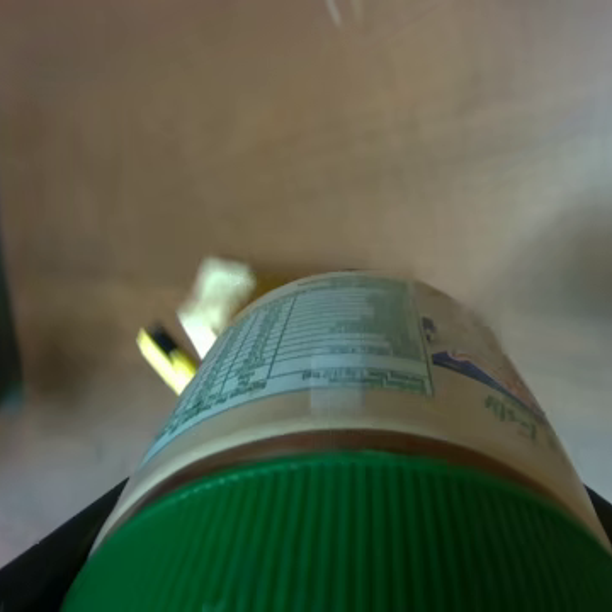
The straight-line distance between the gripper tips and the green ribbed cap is 4 centimeters.
